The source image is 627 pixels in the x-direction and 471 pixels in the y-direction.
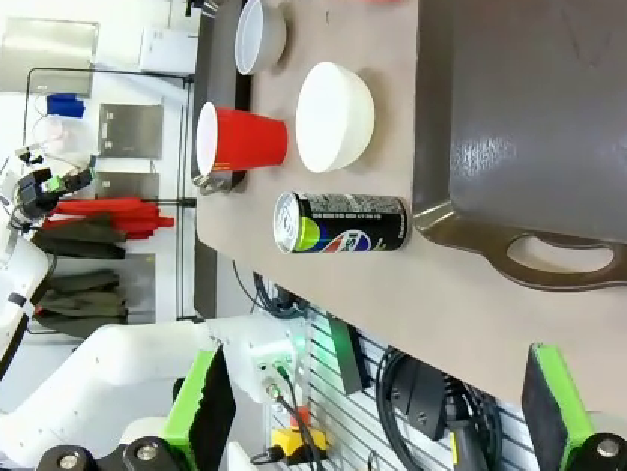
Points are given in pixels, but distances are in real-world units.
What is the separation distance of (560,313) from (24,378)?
4.439 m

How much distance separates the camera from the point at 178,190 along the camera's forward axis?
13.367 ft

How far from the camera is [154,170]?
3.965 m

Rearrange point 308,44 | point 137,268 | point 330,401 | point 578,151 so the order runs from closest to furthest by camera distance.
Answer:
point 578,151 < point 308,44 < point 330,401 < point 137,268

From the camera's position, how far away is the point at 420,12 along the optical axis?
0.423 metres

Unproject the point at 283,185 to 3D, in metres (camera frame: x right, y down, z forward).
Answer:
(-0.042, -0.068, 0.750)

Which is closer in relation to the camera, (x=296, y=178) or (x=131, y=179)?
(x=296, y=178)

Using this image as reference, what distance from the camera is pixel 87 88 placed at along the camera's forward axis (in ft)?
11.903

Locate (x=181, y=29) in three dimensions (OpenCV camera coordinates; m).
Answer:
(-1.012, -1.519, 3.800)

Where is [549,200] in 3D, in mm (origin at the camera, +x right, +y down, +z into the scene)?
(159, -22, 345)

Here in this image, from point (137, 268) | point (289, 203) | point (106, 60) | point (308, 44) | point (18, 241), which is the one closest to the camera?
point (289, 203)

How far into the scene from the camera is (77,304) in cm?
381.4

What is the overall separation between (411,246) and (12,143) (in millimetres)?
3814

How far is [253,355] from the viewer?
103.4 centimetres

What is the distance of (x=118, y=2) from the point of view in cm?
356.6

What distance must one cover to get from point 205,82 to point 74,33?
3.040 m

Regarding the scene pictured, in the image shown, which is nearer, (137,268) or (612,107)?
(612,107)

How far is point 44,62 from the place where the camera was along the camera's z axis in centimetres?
345.4

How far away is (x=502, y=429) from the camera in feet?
1.912

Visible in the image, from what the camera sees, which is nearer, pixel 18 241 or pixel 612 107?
pixel 612 107

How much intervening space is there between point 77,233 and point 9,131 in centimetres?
89.9

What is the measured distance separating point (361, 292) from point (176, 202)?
3703 millimetres

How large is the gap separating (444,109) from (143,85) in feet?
12.321
